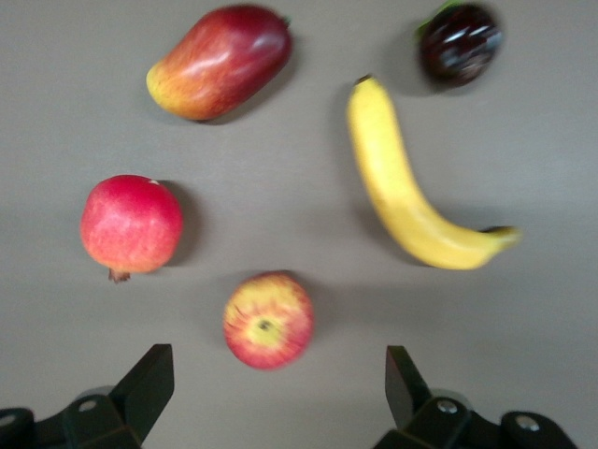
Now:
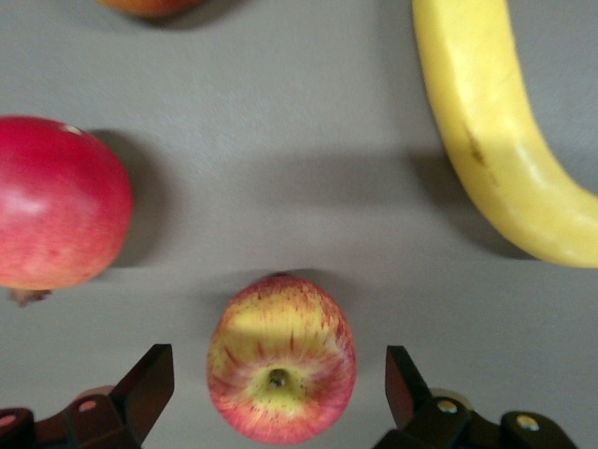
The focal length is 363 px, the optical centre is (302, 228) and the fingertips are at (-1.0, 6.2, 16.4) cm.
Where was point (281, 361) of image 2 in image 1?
[267, 314]
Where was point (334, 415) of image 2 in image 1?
[298, 349]
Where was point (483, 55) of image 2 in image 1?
[383, 147]
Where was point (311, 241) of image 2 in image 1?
[291, 253]
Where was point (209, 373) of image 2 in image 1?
[225, 322]
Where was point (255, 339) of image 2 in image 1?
[253, 300]
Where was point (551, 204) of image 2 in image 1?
[424, 229]
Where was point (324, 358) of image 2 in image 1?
[293, 314]
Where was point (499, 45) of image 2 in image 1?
[391, 142]
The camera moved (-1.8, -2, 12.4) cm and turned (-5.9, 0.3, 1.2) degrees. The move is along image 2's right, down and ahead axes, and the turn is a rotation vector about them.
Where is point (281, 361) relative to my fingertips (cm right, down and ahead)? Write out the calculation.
Same point in image 1: (267, 314)
Lens distortion: small
Corrected for the turn = (267, 314) rotated by (5.9, -0.3, -1.2) degrees = (267, 276)
Parallax in y = 276 - 361 = -85 px
Pixels from centre = 276 - 228 = 48 px
Depth = (focal length × move down - pixels from centre × move ahead) / parallax = (363 × (-2) - 48 × 12.4) / (-85) = (-726 - 595.2) / (-85) = -1321.2 / (-85) = 15.5 cm
Right of the camera = (x - centre x) × depth / focal length = (281 - 302) × 15.5 / 363 = -0.9 cm
Down from the camera = (y - centre y) × depth / focal length = (361 - 228) × 15.5 / 363 = 5.7 cm
From the fingertips = (right, down, depth) - fingertips = (-0.9, 5.7, 15.5) - (-1.0, 6.2, 16.4) = (0.1, -0.5, -0.9) cm
If I closed now, would that point be between the fingertips? yes
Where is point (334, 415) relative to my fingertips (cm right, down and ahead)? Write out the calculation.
Same point in image 1: (298, 349)
Lens distortion: small
Corrected for the turn = (298, 349) rotated by (5.9, -0.3, -1.2) degrees = (298, 309)
Parallax in y = 309 - 415 = -106 px
Pixels from centre = 309 - 228 = 81 px
Depth = (focal length × move down - pixels from centre × move ahead) / parallax = (363 × (-2) - 81 × 12.4) / (-106) = (-726 - 1004.4) / (-106) = -1730.4 / (-106) = 16.3 cm
Right of the camera = (x - centre x) × depth / focal length = (334 - 302) × 16.3 / 363 = 1.4 cm
Down from the camera = (y - centre y) × depth / focal length = (415 - 228) × 16.3 / 363 = 8.4 cm
From the fingertips = (right, down, depth) - fingertips = (1.4, 8.4, 16.3) - (-1.0, 6.2, 16.4) = (2.4, 2.2, -0.1) cm
If I closed now, would that point be between the fingertips? no
